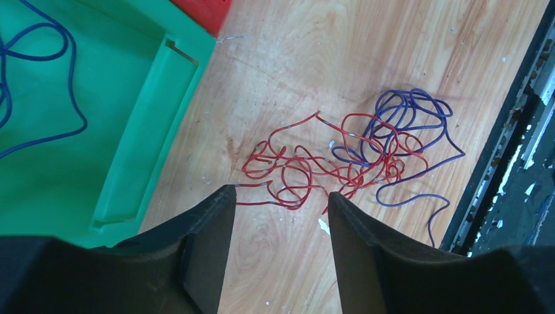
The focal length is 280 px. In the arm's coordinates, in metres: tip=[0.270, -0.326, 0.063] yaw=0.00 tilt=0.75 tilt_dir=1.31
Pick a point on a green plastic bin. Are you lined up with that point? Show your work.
Green plastic bin: pixel (78, 180)
Going straight down, the gripper lands at: (264, 174)
Offset right in the image ≈ -0.114 m
Offset up in the image ≈ 0.001 m
Image right, in the arm's axes = (cos(yaw), sin(yaw)) = (cos(0.00), sin(0.00)) = (1.000, 0.000)
Image up, in the arm's axes = (-sin(yaw), cos(yaw)) = (0.000, 1.000)
Move = offset right × image right + offset up × image up = -0.114 × (1.000, 0.000) + 0.001 × (0.000, 1.000) = (-0.114, 0.001) m
Target = tip + move = (0.270, -0.326) + (-0.114, 0.001) = (0.156, -0.325) m
Length of the move = √((-0.114)² + 0.001²) = 0.114 m
Lined up (within 0.02 m)? 0.114 ≥ 0.02, so no
